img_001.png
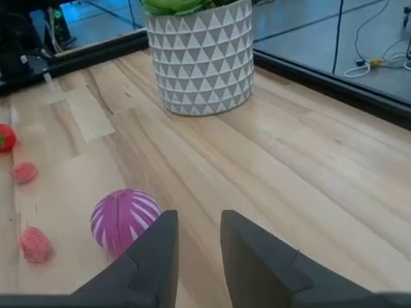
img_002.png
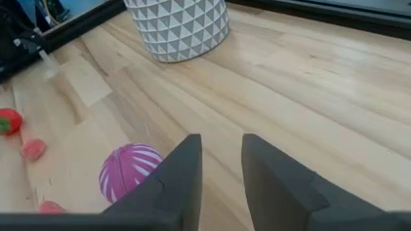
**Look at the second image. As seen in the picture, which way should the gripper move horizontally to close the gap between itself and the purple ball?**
Left.

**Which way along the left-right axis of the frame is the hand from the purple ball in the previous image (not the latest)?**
Right.

